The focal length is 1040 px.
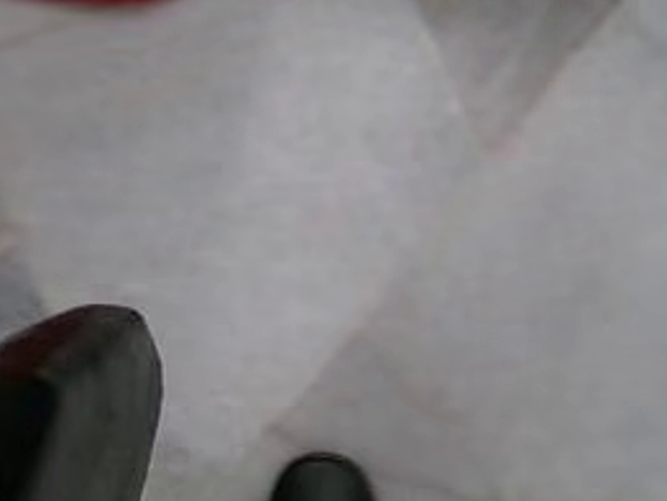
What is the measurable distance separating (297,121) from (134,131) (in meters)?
0.105

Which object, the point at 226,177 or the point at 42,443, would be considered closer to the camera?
the point at 42,443

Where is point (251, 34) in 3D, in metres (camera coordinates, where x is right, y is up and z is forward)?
(-0.053, 0.136, 0.651)

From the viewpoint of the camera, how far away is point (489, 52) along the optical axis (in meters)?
0.641

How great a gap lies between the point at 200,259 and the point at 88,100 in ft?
0.412

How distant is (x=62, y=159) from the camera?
25.79 inches

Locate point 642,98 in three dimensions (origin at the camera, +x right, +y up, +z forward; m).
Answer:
(0.189, 0.093, 0.635)

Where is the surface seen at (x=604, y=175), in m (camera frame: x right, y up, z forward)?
(0.165, 0.046, 0.633)

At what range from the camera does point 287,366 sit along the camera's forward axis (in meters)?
0.639

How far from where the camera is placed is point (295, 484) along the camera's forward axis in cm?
61.0

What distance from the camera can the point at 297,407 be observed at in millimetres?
638

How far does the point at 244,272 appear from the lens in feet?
2.114

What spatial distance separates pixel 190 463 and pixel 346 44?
0.281 metres

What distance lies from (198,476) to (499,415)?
0.192 m

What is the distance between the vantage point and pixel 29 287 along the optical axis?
65.3 cm

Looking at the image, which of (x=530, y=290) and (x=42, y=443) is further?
(x=530, y=290)

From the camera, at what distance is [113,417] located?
0.087 meters

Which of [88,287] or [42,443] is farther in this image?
[88,287]

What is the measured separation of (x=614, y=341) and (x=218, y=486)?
10.28 inches

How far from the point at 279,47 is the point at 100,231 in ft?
0.535

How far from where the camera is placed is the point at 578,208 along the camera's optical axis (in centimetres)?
63.3
